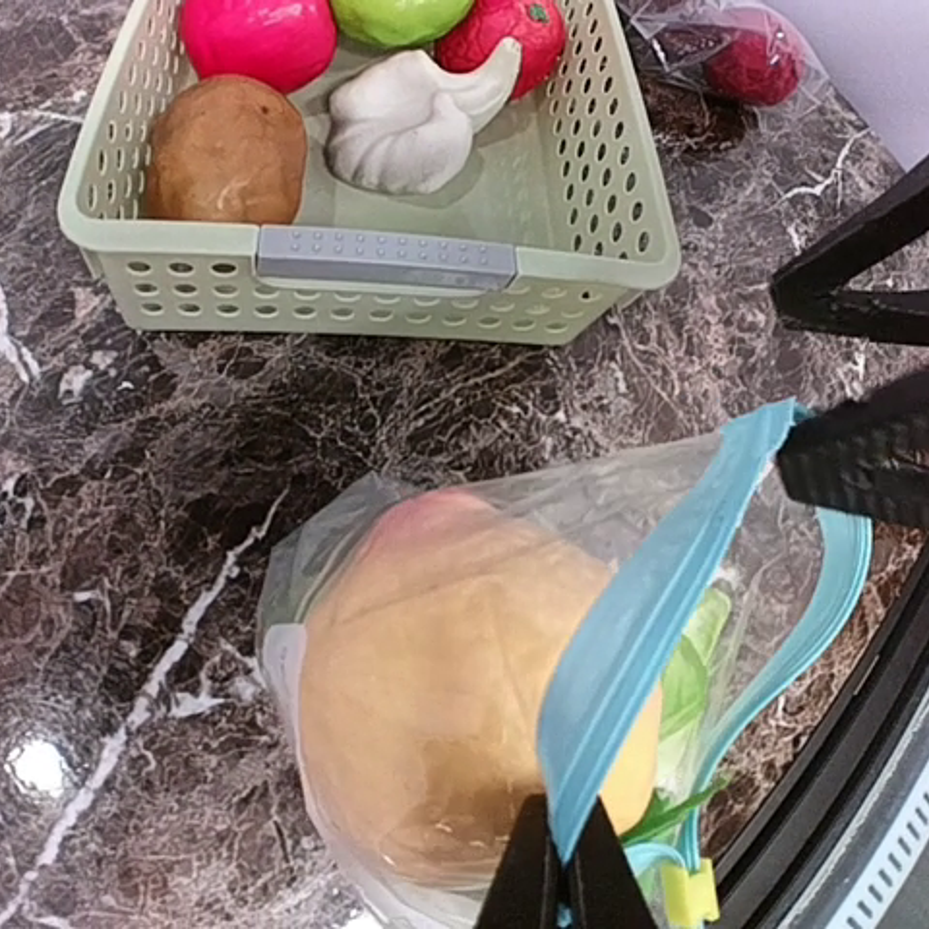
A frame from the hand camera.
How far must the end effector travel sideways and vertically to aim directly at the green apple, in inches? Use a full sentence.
Pointing the fingers straight at the green apple calls for a shift of 2.7 inches left and 6.5 inches up.
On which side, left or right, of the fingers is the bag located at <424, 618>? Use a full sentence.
Relative to the end effector, the bag located at <424, 618> falls on the left.
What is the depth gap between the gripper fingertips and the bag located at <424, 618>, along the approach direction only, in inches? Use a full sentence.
The forward distance from the fingertips along the tool axis to the bag located at <424, 618> is 0.8 inches.
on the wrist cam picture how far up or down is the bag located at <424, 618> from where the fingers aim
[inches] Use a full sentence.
Aligning the fingers with the bag located at <424, 618>, as seen in the wrist camera, takes a vertical move of 0.9 inches up.
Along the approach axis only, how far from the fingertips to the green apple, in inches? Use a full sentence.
In the gripper's forward direction, the gap from the tips to the green apple measures 9.3 inches.
